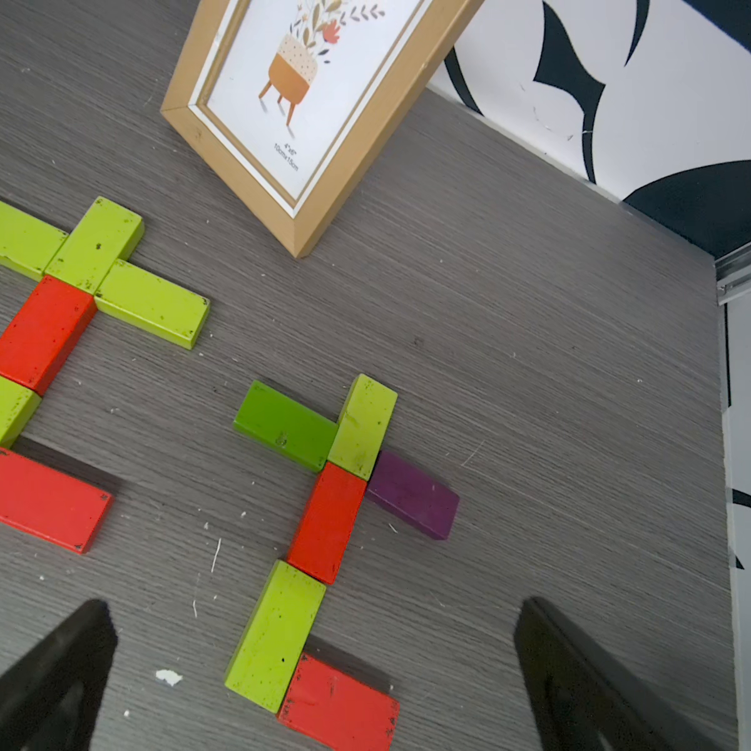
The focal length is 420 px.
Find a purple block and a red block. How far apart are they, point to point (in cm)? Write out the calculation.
Purple block: pixel (401, 489), depth ~ 26.0 cm
Red block: pixel (21, 494), depth ~ 20.7 cm
Difference in the image plane ~ 19.7 cm
Depth difference = 26.0 - 20.7 = 5.3 cm
Straight-line distance = sqrt(difference in the image plane**2 + depth difference**2) = sqrt(19.7**2 + 5.3**2) = 20.4 cm
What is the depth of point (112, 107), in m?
0.31
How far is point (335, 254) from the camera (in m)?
0.32
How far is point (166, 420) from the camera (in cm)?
24.9
